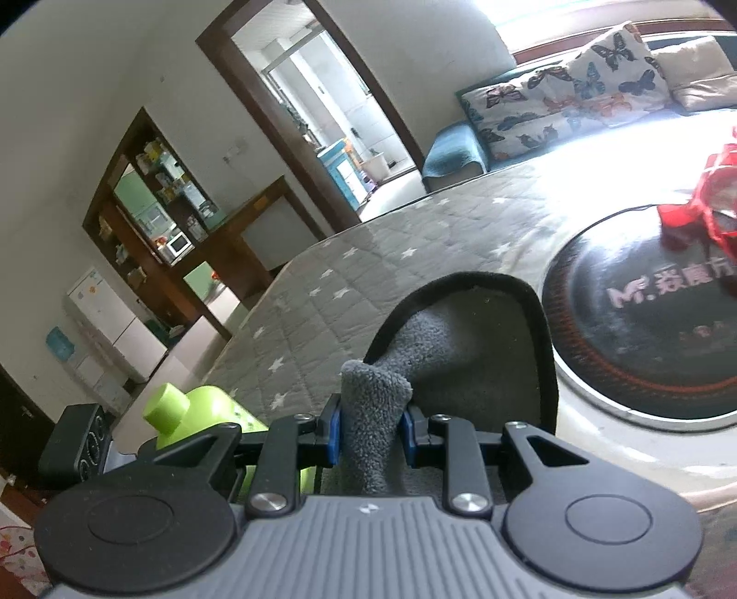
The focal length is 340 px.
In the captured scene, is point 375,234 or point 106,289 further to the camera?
point 106,289

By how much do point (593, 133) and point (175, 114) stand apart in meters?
2.88

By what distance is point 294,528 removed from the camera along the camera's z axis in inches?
1.95

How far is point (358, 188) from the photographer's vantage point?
11.144ft

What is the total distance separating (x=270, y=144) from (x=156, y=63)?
1337 mm

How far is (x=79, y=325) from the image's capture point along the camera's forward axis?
285.6 centimetres

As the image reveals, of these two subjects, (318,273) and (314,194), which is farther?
(314,194)

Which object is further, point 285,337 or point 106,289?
point 106,289

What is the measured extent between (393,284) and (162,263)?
12.395ft

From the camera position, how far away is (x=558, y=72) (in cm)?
115.6

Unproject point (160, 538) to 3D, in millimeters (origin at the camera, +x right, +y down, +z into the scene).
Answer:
(-35, 37, 41)

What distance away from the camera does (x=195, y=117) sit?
2.08 m

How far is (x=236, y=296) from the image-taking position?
10.029 feet

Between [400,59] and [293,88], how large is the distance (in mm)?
2546

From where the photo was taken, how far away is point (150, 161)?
253.8cm

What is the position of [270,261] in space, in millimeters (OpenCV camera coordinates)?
(-837, -513, 2826)

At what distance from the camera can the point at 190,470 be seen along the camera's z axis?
6.2 cm

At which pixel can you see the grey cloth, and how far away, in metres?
(465,363), 0.135 metres
